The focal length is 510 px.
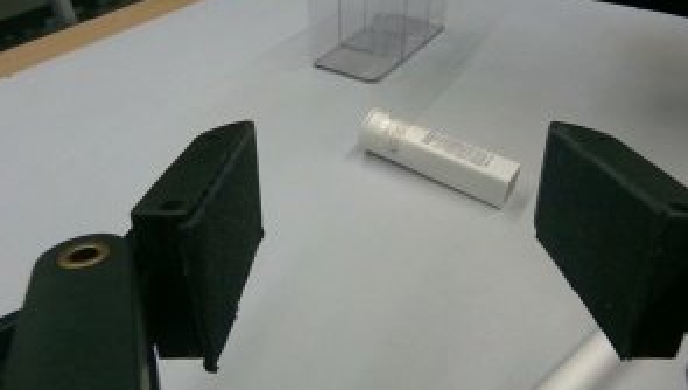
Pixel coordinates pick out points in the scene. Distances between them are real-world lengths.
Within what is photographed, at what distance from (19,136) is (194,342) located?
0.317 meters

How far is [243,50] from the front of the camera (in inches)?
16.70

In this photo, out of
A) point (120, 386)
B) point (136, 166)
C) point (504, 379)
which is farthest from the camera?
point (136, 166)

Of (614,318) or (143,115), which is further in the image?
(143,115)

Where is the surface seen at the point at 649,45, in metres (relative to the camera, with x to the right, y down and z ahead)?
(0.259, -0.127, 0.414)

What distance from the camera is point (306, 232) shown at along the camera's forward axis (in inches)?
10.10

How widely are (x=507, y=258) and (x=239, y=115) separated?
20.0cm

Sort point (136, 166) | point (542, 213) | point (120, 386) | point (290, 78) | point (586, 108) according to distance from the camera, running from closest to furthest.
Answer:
point (120, 386)
point (542, 213)
point (136, 166)
point (586, 108)
point (290, 78)

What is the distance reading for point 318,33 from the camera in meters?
0.372

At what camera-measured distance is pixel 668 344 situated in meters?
0.081

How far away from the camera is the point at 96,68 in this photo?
0.403 m

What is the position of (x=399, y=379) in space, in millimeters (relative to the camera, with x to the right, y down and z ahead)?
(22, 70, 194)

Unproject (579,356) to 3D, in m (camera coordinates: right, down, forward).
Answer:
(0.090, 0.062, 0.191)

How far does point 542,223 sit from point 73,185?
0.267 meters

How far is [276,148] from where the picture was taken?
0.313 meters

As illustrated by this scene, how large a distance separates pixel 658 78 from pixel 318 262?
308 millimetres

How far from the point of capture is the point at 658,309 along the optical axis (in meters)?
0.078

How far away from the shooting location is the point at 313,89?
1.210ft

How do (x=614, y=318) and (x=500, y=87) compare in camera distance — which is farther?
(x=500, y=87)

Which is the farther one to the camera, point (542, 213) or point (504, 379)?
point (504, 379)

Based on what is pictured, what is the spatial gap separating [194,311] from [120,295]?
0.050 ft

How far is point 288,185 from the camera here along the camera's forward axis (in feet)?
0.935
